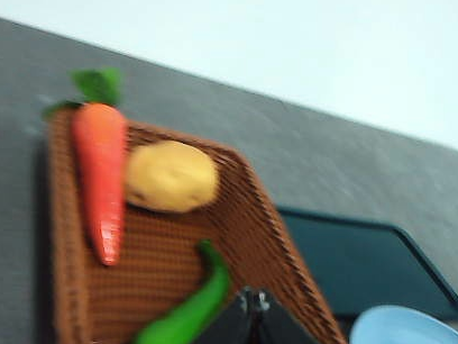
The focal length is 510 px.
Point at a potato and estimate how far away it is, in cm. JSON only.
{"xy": [172, 177], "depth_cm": 43.7}
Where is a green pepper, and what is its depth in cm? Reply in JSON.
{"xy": [181, 318], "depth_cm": 34.1}
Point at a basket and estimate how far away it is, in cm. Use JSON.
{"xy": [162, 270], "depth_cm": 41.6}
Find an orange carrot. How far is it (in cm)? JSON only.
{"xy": [101, 178], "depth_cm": 40.2}
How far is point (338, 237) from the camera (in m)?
0.604
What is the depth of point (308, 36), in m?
0.846
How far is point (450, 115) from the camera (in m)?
1.088
